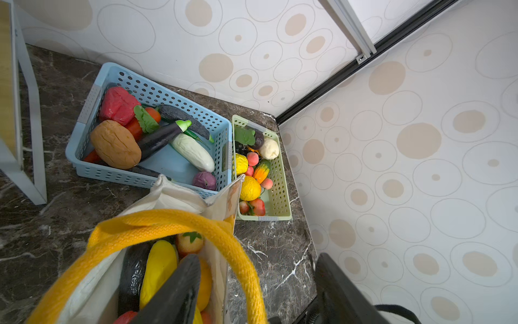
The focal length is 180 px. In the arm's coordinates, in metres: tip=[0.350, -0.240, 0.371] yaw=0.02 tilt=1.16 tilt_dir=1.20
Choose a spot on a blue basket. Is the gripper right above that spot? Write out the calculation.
Blue basket: pixel (84, 112)
Going straight down, the gripper lands at: (128, 276)
Gap right in the image ≈ -0.138 m
Gap up in the image ≈ 0.220 m
Image right, in the arm's axes = (cos(yaw), sin(yaw)) = (cos(0.02), sin(0.02)) = (1.000, 0.020)
Image up, in the arm's axes = (-sin(yaw), cos(yaw)) = (-0.020, 1.000)
Move = gap right × image right + gap up × image up = -0.138 × (1.000, 0.020) + 0.220 × (-0.020, 1.000) = (-0.142, 0.217) m
New position = tip + move = (0.350, -0.240) + (-0.142, 0.217) = (0.208, -0.023) m
Distance to move = √((-0.142)² + 0.217²) = 0.259 m
Lined up (within 0.02 m)? 0.259 ≥ 0.02, so no
